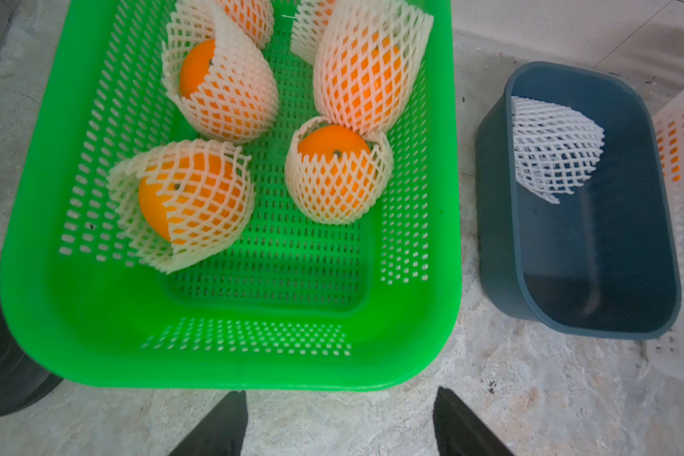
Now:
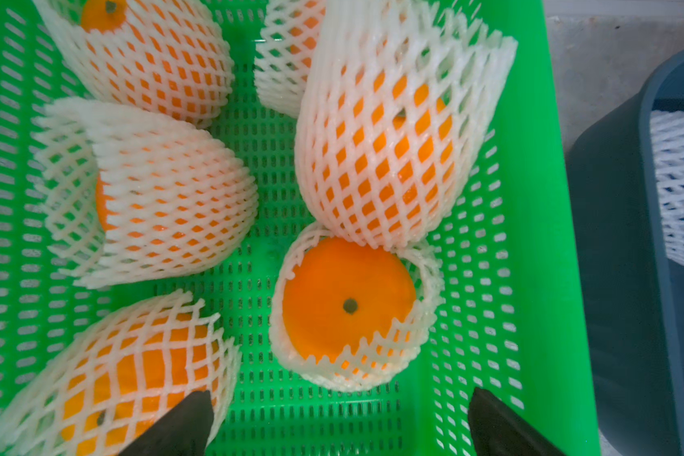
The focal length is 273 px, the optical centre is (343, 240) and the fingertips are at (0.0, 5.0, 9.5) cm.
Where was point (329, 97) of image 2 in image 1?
[338, 38]
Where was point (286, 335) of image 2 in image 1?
[298, 153]
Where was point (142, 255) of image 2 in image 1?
[214, 101]
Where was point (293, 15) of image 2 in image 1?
out of view
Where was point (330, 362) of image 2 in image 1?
[325, 162]
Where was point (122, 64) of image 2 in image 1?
out of view
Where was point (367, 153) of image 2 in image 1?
[358, 68]
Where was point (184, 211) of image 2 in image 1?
[242, 85]
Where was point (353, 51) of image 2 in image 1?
[353, 17]
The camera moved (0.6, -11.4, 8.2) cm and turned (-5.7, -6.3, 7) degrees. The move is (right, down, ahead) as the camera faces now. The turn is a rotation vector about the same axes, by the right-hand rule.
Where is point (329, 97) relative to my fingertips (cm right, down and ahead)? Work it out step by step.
In image 1: (338, 38)
Lens distortion: small, but non-square pixels can throw off triangulation
Depth ≈ 10.4 cm
Right of the camera ≈ -0.6 cm
Down from the camera ≈ -5.1 cm
From the fingertips = (right, down, depth) - fingertips = (-0.6, -5.1, 10.4) - (0.0, 5.0, 9.5) = (-0.6, -10.1, 0.9) cm
Between the fingers? no
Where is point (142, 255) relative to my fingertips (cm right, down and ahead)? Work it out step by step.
In image 1: (214, 101)
Lens distortion: small, but non-square pixels can throw off triangulation
Depth ≈ 12.1 cm
Right of the camera = (x - centre x) · depth / focal length = (142 - 343) · 12.1 / 273 = -8.9 cm
Down from the camera = (y - centre y) · depth / focal length = (255 - 240) · 12.1 / 273 = 0.7 cm
From the fingertips = (right, down, depth) - fingertips = (-8.9, 0.7, 12.1) - (0.0, 5.0, 9.5) = (-8.9, -4.3, 2.6) cm
Between the fingers? no
